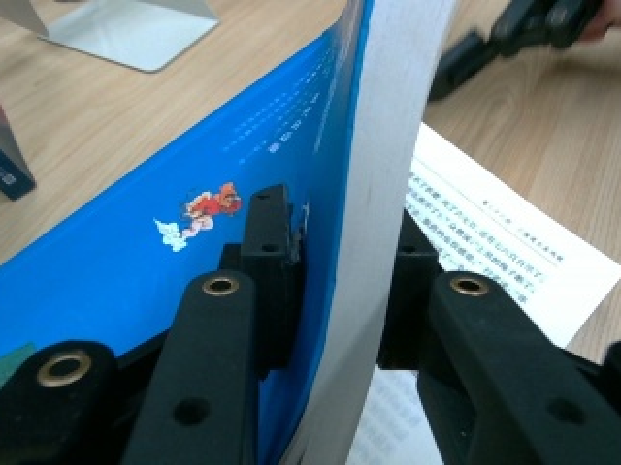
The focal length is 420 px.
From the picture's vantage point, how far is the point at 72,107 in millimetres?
283

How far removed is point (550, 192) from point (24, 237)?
0.933 feet

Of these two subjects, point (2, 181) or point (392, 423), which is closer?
point (392, 423)

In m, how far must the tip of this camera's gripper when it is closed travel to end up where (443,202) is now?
0.098

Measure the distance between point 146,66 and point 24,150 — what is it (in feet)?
0.347

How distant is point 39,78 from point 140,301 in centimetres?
22.6

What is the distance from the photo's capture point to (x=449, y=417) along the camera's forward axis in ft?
0.239

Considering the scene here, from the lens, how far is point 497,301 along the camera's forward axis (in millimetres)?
72

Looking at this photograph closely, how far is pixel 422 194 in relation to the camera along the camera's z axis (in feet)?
0.635

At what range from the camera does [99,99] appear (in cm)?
28.8

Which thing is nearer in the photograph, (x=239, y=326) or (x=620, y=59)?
(x=239, y=326)

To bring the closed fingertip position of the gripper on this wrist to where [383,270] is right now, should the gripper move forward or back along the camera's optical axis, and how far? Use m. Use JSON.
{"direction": "back", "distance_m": 0.036}

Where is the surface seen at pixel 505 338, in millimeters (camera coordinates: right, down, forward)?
(29, 16, 63)

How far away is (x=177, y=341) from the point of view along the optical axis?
6.1 cm

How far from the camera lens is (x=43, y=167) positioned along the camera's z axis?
24.8 centimetres

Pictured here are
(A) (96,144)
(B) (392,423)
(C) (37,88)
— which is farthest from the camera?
(C) (37,88)

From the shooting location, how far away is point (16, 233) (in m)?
0.218

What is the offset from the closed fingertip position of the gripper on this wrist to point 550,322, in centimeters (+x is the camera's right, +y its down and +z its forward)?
(9.5, 3.2, 6.8)

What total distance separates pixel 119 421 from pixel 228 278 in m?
0.029

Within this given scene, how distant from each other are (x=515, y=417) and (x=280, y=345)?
0.153 ft

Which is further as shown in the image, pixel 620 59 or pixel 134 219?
pixel 620 59

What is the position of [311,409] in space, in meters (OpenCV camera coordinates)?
(0.000, 0.033, 0.078)

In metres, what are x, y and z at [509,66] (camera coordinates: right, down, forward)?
(0.141, -0.118, 0.303)

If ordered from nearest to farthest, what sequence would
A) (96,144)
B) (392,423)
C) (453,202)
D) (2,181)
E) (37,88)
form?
(392,423), (453,202), (2,181), (96,144), (37,88)

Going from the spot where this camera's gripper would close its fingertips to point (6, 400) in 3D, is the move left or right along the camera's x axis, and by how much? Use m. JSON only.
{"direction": "left", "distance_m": 0.044}

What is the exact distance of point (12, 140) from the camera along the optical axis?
0.256 m

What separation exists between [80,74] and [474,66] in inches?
10.78
